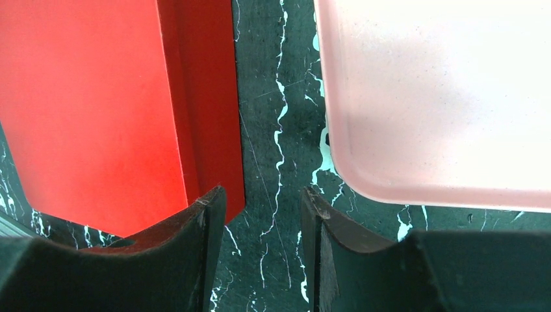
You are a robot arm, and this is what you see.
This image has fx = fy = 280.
1. Could you estimate how far the spot at (40, 27) is from the camera?
18.6 centimeters
2. How far into the scene is the spot at (143, 234), counting from the camera?
8.3 centimeters
3. How far is the spot at (262, 142) from me, looking through this camera?
21.7 centimeters
4. What's the distance to the spot at (206, 25) from the camera position?
17.1 centimeters
5. how far away is the spot at (461, 232) from the camera in this shot
3.4 centimeters
6. Work out how far the spot at (316, 162) is from the camera's viewpoint.
20.2 centimeters
7. Give me the direct distance from the spot at (40, 27) to the spot at (143, 234).
19.1 centimeters
8. Find the depth of the spot at (509, 158).
14.8 centimeters
